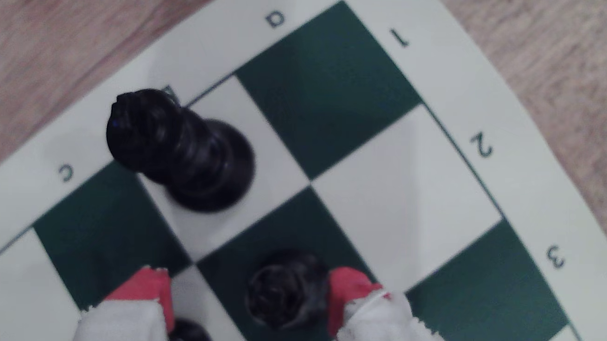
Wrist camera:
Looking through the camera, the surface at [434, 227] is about 14.4cm away.
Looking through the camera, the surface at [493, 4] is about 15.1cm away.
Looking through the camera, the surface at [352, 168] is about 14.8cm away.
